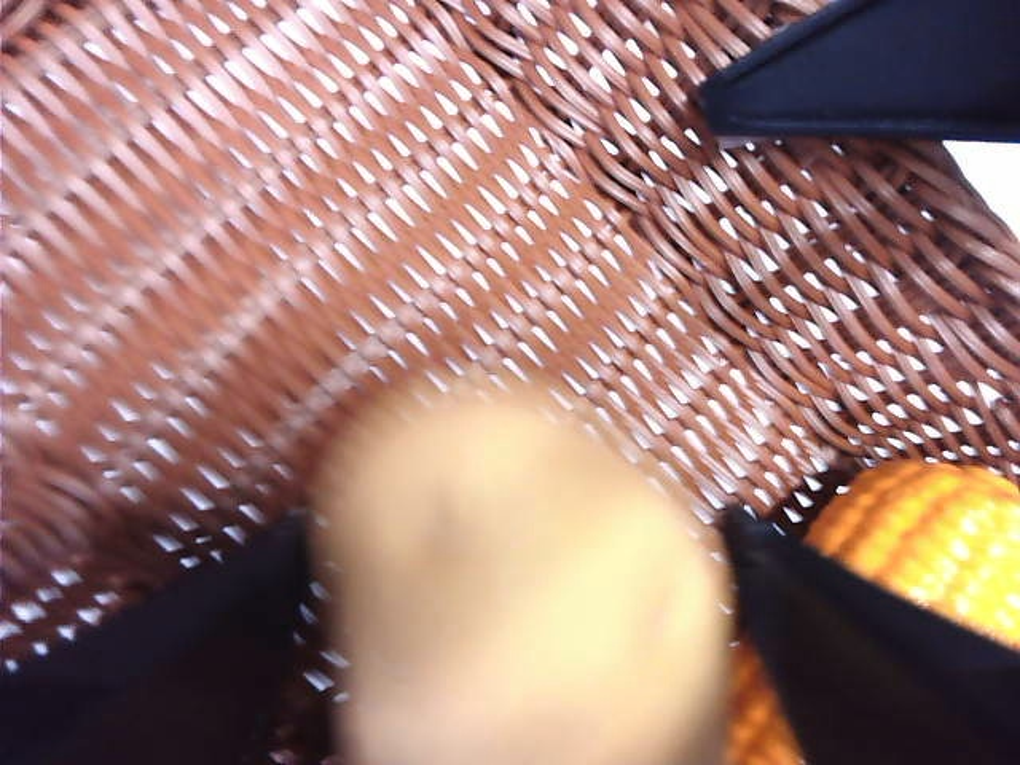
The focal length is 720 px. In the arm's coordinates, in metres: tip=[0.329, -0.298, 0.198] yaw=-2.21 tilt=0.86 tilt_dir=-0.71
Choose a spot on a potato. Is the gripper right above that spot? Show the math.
Potato: pixel (518, 592)
Where the gripper would land: (521, 529)
Error right in the picture ≈ -0.002 m
Error up in the picture ≈ -0.015 m
Picture right, in the arm's axes = (cos(yaw), sin(yaw)) = (cos(-2.21), sin(-2.21)) = (-0.597, -0.803)
Picture up, in the arm's axes = (-sin(yaw), cos(yaw)) = (0.803, -0.597)
Move = error right · picture right + error up · picture up = -0.002 · (-0.597, -0.803) + (-0.015) · (0.803, -0.597) = (-0.011, 0.011) m
Goal = tip + move = (0.329, -0.298) + (-0.011, 0.011) = (0.318, -0.287) m
Distance to move = √((-0.011)² + 0.011²) = 0.016 m
Lined up (within 0.02 m)? 0.016 < 0.02, so yes
